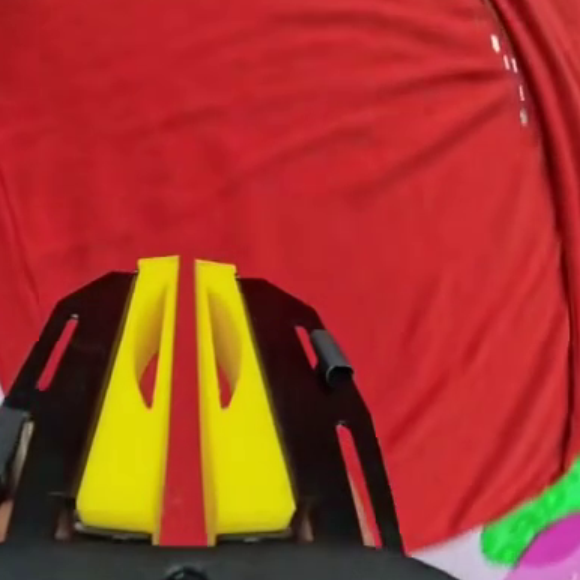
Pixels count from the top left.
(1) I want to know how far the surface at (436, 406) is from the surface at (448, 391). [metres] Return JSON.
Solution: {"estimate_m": 0.012}
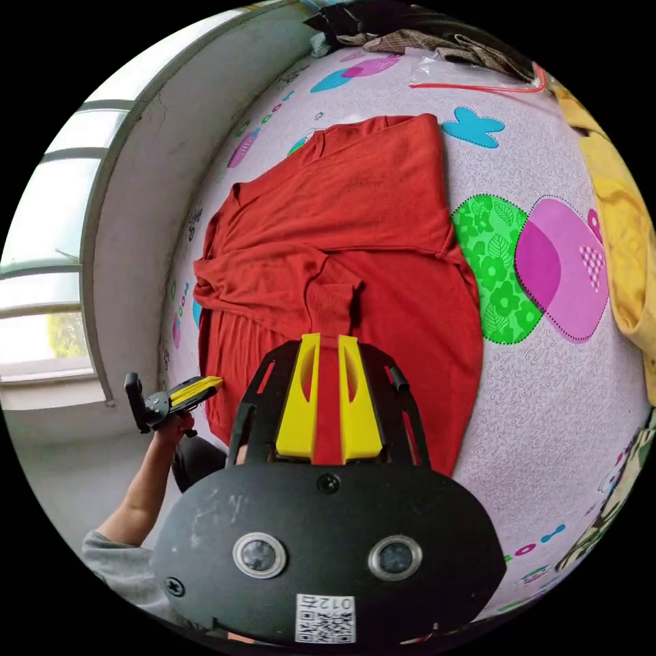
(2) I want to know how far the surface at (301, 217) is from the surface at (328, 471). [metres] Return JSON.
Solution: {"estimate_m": 0.274}
